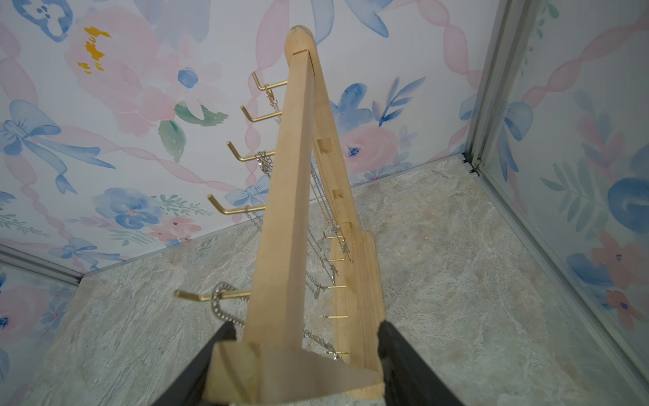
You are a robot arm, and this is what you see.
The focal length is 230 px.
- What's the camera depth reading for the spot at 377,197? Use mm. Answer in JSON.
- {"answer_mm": 520}
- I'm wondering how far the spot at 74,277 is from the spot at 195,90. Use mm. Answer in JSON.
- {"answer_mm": 776}
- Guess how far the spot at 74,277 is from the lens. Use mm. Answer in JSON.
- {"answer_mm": 729}
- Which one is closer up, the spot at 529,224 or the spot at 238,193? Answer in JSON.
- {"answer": "spot at 529,224"}
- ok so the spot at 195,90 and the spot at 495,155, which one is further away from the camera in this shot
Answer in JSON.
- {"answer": "spot at 495,155"}
